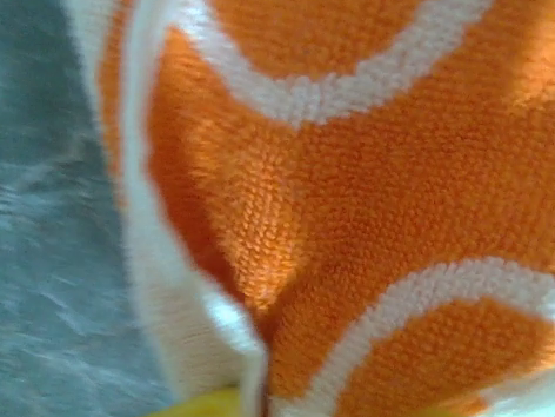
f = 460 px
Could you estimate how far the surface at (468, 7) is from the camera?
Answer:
6.9 cm or so.
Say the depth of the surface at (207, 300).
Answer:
Maybe 8.1 cm.
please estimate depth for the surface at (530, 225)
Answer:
Maybe 6.5 cm.
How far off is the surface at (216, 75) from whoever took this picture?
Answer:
The depth is 7.7 cm.
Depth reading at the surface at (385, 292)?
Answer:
That's 7.1 cm.
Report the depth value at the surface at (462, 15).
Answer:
Close to 6.9 cm.
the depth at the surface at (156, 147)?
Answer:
About 8.2 cm from the camera.
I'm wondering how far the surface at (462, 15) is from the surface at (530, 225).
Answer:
Close to 3.3 cm.
